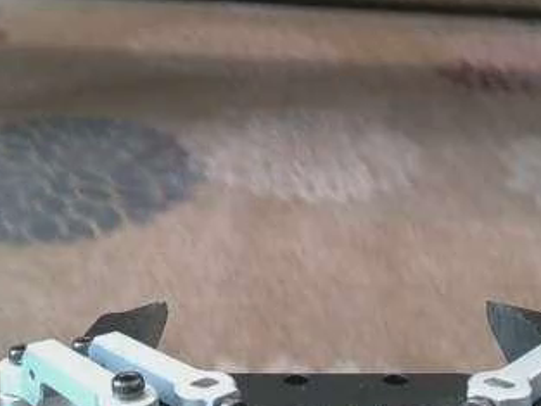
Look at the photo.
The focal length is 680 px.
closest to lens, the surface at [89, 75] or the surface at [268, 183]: The surface at [268, 183].
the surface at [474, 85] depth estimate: 127.0 cm.
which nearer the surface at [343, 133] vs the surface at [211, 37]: The surface at [343, 133].
